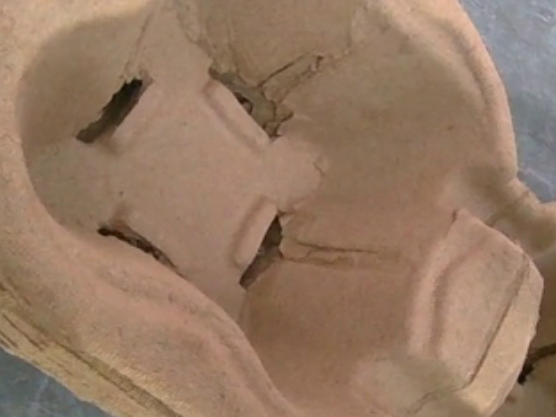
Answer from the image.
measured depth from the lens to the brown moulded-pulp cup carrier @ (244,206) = 159mm.
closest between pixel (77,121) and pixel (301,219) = Pixel (77,121).
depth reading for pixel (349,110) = 161mm.
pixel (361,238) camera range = 151mm.
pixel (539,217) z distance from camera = 166mm.
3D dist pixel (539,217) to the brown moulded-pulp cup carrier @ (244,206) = 70mm.
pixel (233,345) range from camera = 100mm.
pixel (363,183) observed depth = 162mm.
